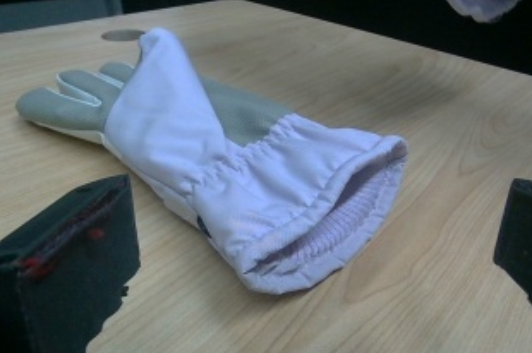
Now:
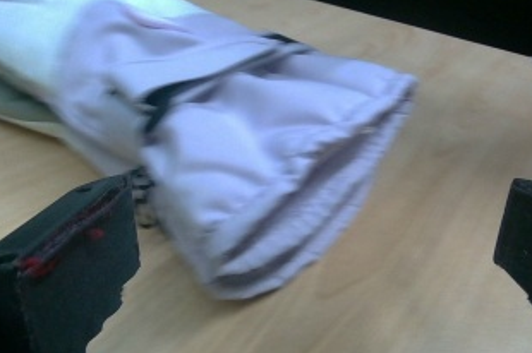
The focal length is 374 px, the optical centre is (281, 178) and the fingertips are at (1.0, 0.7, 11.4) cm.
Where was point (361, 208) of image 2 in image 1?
[386, 220]
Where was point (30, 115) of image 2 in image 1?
[73, 125]
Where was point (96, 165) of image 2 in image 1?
[138, 169]
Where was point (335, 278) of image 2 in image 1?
[360, 285]
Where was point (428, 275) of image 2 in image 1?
[450, 286]
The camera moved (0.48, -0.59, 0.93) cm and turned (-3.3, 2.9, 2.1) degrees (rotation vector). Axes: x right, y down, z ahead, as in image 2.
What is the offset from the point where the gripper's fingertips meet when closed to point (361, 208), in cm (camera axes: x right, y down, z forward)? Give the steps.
In image 1: (386, 220)
Lens distortion: small, but the shift is too small to rely on once the turn is undone
Depth by eye ≈ 19.0 cm
Right of the camera = (x - centre x) · depth / focal length = (361 - 281) · 19.0 / 374 = 4.1 cm
Down from the camera = (y - centre y) · depth / focal length = (208 - 178) · 19.0 / 374 = 1.5 cm
From the fingertips = (right, down, depth) - fingertips = (4.1, 1.5, 19.0) - (1.0, 0.7, 11.4) = (3.1, 0.8, 7.6) cm
Between the fingers? no
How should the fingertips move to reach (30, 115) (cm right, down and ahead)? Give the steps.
In image 1: (73, 125)
Lens distortion: small, but the shift is too small to rely on once the turn is undone
Depth by eye ≈ 20.2 cm
Right of the camera = (x - centre x) · depth / focal length = (30 - 281) · 20.2 / 374 = -13.6 cm
Down from the camera = (y - centre y) · depth / focal length = (115 - 178) · 20.2 / 374 = -3.4 cm
From the fingertips = (right, down, depth) - fingertips = (-13.6, -3.4, 20.2) - (1.0, 0.7, 11.4) = (-14.6, -4.1, 8.8) cm
Between the fingers? no
